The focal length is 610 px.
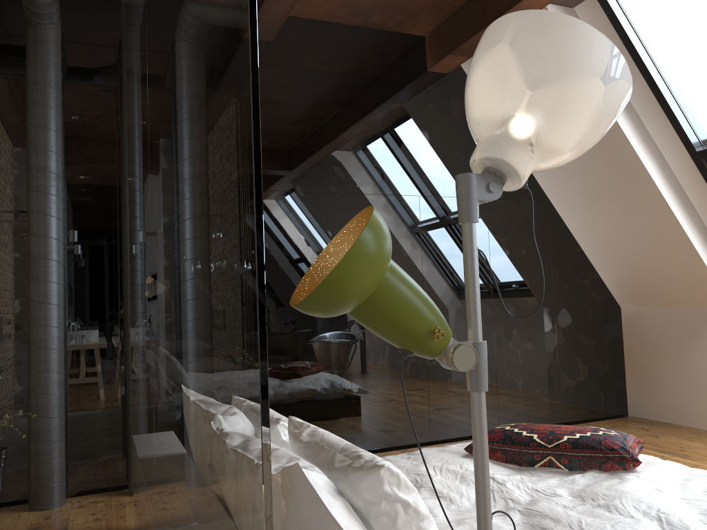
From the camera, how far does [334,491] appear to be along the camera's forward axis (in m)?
1.41

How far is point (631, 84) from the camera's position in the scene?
95cm

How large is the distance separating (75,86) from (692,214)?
14.9 feet

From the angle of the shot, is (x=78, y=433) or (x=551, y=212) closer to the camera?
(x=78, y=433)

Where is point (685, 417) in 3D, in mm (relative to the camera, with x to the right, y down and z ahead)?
(2795, 1280, 5148)

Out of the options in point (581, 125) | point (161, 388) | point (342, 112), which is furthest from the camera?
point (342, 112)

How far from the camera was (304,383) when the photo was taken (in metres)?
4.53

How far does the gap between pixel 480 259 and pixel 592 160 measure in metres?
1.18

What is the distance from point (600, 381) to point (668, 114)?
249cm

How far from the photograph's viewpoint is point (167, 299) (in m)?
1.52

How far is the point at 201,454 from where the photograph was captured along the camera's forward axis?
1.05 meters

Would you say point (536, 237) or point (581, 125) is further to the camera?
point (536, 237)

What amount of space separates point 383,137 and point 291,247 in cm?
119

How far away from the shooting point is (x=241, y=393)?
74 cm

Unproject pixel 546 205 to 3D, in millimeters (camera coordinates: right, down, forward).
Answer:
(1740, -532, 5520)

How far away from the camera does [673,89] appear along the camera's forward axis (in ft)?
14.0

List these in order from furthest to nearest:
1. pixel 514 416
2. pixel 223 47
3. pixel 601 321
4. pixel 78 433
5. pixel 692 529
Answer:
1. pixel 601 321
2. pixel 514 416
3. pixel 78 433
4. pixel 692 529
5. pixel 223 47

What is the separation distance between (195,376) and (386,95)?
166 inches

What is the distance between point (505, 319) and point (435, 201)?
1186 mm

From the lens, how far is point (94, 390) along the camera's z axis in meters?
3.98

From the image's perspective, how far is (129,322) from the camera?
3.88 metres

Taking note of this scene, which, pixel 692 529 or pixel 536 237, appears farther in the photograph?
pixel 536 237

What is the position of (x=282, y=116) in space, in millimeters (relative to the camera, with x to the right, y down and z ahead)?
(-533, -1116, 4614)
